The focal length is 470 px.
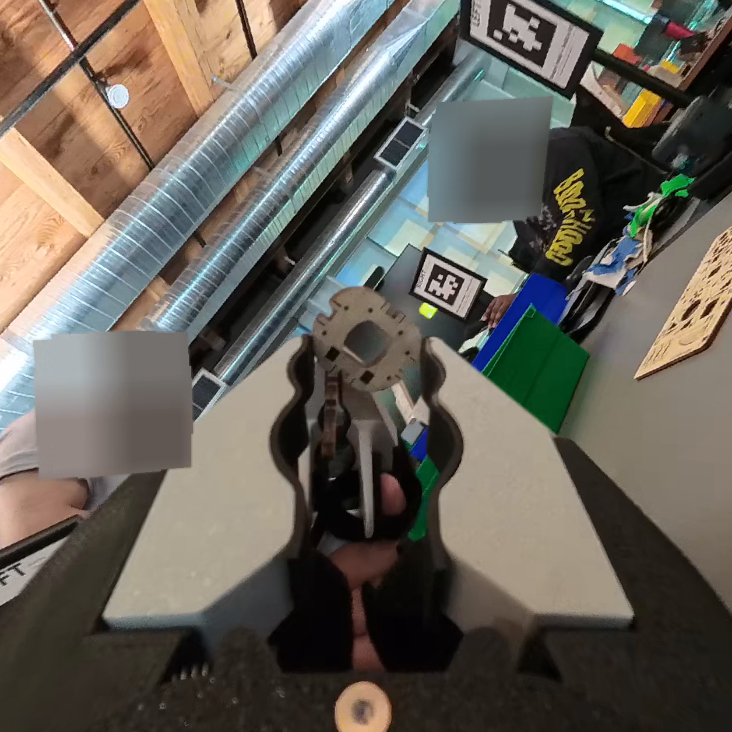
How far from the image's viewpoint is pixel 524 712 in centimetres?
4.7

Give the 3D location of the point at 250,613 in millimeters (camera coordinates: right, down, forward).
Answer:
(-17, 36, 66)

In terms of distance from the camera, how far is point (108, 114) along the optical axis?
305.9 centimetres

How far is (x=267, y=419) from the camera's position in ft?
0.32

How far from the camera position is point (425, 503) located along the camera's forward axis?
569mm

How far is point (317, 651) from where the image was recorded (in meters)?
0.18

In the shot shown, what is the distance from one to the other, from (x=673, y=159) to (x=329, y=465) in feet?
1.86

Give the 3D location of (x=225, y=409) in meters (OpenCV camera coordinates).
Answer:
(-0.030, 0.010, 0.102)

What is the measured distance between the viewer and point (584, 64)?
39.75 inches

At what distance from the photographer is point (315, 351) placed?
0.478 feet

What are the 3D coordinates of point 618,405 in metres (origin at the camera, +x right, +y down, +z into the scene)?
(0.221, 0.038, 0.407)

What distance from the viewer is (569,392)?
1.881 ft

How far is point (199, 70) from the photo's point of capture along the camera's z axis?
3107 mm
